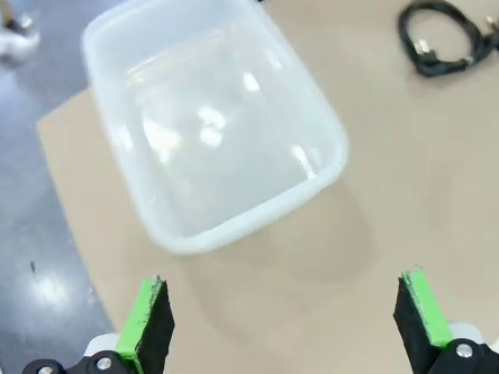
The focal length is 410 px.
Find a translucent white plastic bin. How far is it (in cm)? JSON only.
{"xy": [226, 136], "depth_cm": 51.5}
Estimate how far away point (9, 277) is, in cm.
131.7
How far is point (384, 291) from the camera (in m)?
0.452
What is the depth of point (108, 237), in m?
0.472
